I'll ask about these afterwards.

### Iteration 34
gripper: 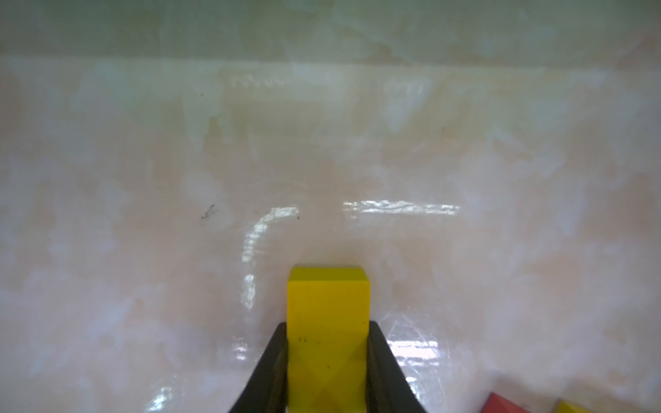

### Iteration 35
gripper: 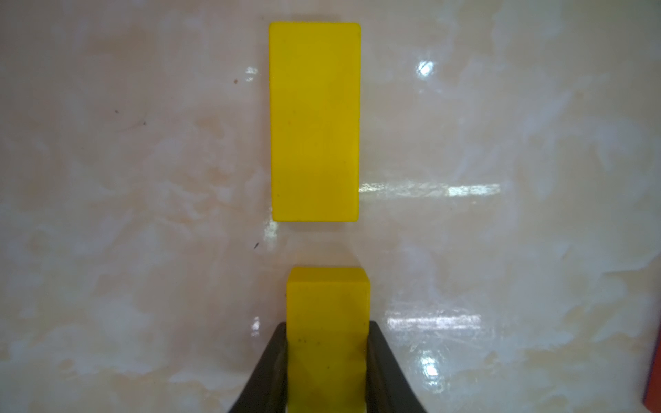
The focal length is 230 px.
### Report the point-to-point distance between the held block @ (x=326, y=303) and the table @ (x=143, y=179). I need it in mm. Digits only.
85

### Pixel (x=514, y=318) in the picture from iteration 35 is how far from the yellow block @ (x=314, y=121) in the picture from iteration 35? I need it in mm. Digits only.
112

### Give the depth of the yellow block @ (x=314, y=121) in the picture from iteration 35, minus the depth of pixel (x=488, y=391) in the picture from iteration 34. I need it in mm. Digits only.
-25

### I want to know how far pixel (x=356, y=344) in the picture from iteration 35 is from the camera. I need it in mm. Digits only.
82

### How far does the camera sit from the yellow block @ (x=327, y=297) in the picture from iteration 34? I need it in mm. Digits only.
81

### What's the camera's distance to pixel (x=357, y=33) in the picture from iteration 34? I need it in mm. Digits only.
91

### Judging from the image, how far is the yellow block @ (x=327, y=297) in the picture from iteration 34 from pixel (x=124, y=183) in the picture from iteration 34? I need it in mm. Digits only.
91

